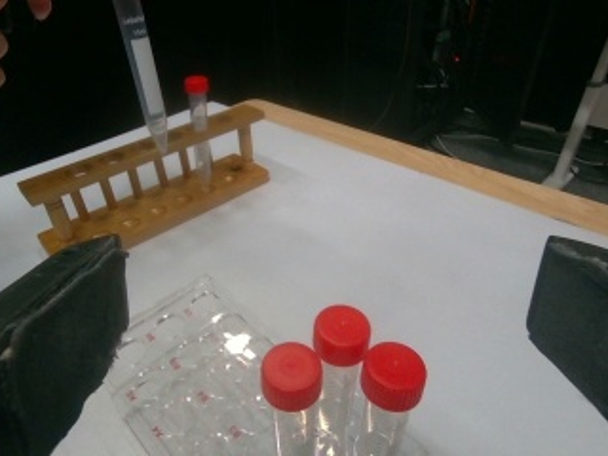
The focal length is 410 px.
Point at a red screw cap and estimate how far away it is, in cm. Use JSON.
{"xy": [392, 373], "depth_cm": 13.4}
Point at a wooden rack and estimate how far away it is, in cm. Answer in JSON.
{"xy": [160, 206], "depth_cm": 42.9}
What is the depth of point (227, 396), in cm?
19.3
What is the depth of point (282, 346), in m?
0.14
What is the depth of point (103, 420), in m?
0.26
